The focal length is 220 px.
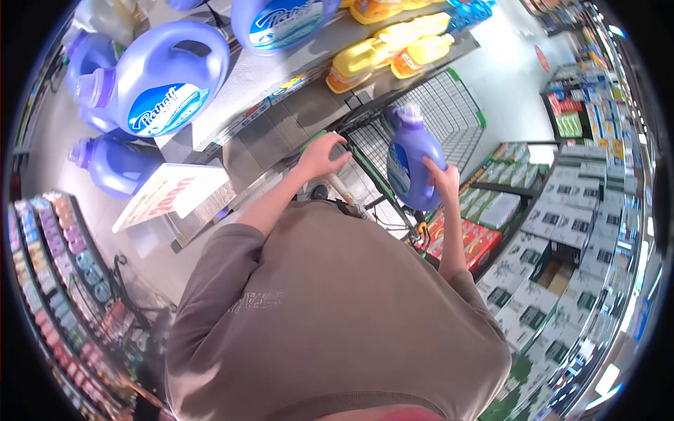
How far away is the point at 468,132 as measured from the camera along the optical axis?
3.044 ft

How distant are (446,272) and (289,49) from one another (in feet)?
1.919

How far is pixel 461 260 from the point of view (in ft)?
1.364

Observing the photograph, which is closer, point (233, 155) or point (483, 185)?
point (233, 155)

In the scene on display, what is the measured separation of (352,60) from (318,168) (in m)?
0.269

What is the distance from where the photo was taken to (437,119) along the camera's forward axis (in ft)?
3.469

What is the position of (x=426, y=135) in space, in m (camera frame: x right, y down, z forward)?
(0.218, -0.182, 0.490)

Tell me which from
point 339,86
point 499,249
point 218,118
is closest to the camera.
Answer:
point 218,118

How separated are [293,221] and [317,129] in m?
0.308

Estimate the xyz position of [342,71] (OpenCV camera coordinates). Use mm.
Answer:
(8, -327, 444)

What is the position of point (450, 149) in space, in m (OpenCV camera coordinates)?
(0.570, -0.301, 0.974)

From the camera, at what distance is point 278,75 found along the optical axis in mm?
386

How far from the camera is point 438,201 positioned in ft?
1.755

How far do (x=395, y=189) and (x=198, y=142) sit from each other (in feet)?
1.841

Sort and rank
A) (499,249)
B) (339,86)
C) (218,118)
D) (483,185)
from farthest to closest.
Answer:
(483,185) > (499,249) > (339,86) > (218,118)

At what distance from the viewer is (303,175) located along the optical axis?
46.6cm

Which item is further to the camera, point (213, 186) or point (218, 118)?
point (213, 186)

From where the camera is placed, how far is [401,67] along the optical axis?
554mm

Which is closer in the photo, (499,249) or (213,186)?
(213,186)

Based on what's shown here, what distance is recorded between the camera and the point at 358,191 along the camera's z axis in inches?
58.21

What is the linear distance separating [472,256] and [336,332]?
108.9 centimetres

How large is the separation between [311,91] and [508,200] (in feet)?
4.332

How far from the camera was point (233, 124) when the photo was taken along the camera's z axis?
0.491 m
